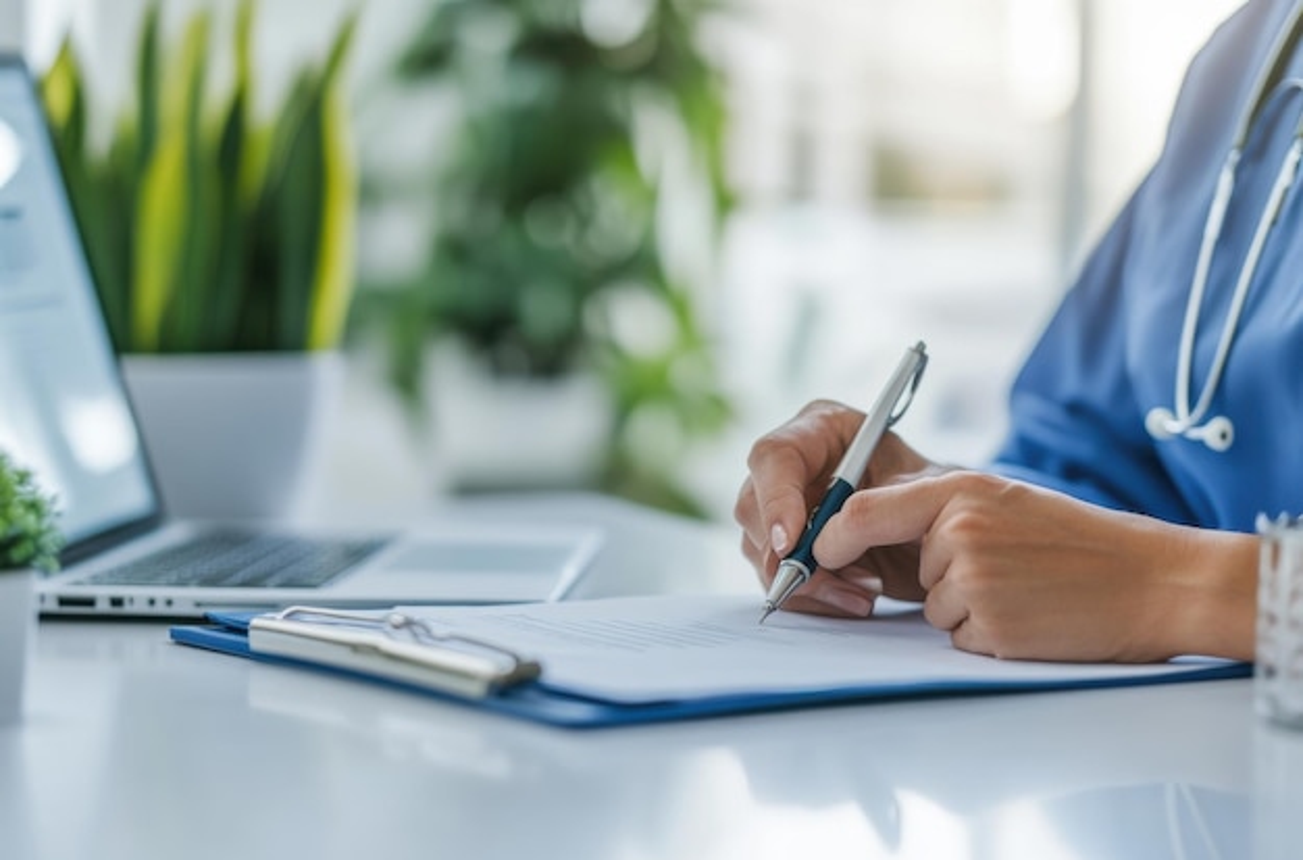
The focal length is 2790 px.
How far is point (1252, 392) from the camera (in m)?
1.19
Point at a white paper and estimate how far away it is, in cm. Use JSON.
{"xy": [748, 652], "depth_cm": 95.3}
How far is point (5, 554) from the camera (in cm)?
87.9
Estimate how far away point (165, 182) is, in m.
1.55
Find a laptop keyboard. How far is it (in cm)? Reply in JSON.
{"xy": [244, 561], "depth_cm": 122.4}
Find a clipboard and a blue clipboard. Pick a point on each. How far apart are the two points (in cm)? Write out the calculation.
Clipboard: pixel (546, 690), depth ≈ 89.5 cm
Blue clipboard: pixel (646, 713), depth ≈ 87.4 cm
Offset across the image ≈ 3.3 cm
Depth offset = 89.5 - 87.4 = 2.1 cm
Straight-line distance = sqrt(offset across the image^2 + depth offset^2) = sqrt(3.3^2 + 2.1^2) = 3.9 cm
